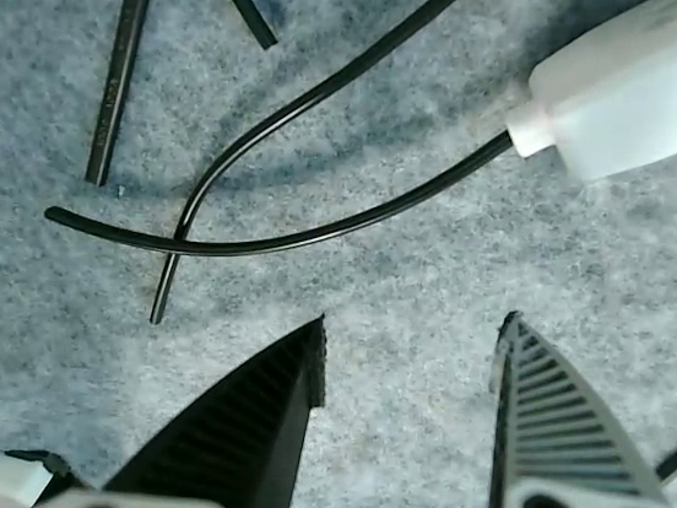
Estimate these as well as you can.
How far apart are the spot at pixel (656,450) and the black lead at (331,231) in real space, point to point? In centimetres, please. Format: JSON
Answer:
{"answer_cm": 14.4}
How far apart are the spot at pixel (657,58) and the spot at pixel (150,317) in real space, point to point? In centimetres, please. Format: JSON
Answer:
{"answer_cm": 16.1}
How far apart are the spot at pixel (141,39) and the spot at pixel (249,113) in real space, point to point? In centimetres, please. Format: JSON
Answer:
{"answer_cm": 3.1}
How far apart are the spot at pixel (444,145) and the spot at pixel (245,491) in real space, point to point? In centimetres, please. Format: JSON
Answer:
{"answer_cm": 9.8}
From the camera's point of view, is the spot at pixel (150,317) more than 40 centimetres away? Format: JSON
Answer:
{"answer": false}
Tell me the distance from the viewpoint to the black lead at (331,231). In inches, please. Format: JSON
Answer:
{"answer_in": 5.9}
